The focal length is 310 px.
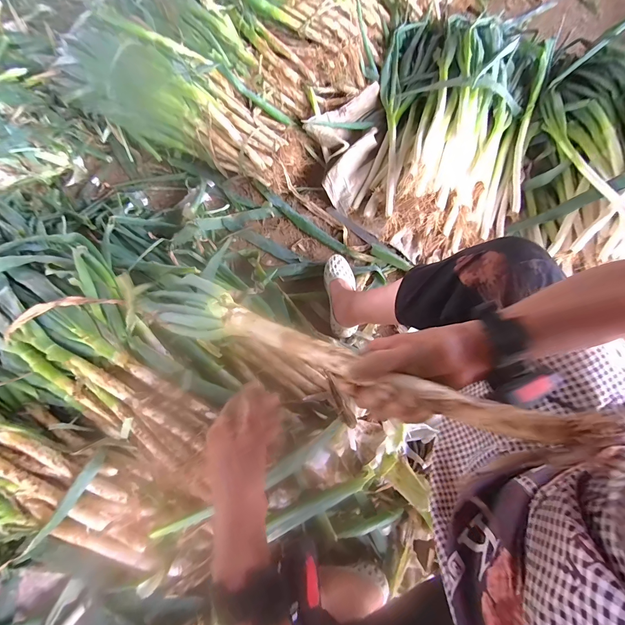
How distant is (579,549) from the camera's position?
216mm

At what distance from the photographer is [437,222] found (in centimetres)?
90.0

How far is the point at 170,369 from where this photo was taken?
0.71 metres

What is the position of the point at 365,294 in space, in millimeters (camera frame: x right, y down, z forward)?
(125, -42, 717)

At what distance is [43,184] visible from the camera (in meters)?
1.15

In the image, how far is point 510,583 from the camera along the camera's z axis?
0.29m

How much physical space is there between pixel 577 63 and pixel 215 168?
1221mm

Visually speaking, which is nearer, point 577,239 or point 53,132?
point 577,239

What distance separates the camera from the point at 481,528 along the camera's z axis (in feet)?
1.26

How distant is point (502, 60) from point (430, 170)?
0.50m

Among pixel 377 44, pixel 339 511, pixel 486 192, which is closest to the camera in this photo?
pixel 339 511

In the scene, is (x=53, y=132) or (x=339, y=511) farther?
(x=53, y=132)

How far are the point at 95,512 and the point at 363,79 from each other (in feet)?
4.98

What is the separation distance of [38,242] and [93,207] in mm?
241

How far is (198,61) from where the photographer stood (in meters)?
1.04

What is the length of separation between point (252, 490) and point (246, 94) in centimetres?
120.0

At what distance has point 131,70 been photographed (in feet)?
3.25

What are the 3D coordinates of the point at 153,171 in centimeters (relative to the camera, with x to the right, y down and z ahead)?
(-59.4, -53.2, 117.0)

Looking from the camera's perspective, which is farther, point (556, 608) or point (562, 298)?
point (562, 298)

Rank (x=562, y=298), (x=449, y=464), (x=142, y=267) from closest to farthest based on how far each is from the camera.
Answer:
1. (x=562, y=298)
2. (x=449, y=464)
3. (x=142, y=267)

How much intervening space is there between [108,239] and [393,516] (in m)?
1.07

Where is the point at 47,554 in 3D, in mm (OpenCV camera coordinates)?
(-610, 557, 728)

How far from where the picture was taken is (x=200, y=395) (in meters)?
0.69
